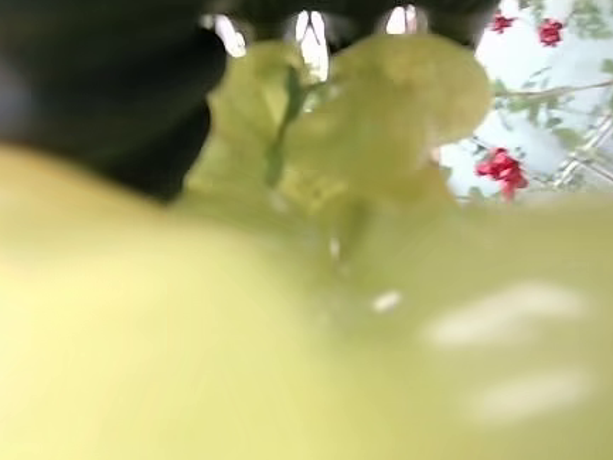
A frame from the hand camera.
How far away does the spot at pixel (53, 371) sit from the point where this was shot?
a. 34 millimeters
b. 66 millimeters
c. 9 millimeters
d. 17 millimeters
b
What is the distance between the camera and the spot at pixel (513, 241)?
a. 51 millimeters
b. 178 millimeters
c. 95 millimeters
c
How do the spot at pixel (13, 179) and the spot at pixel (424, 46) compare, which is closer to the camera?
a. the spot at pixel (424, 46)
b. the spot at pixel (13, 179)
b
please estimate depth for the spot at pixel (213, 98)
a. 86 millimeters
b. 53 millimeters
a
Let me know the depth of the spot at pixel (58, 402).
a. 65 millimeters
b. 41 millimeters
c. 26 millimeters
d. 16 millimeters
a
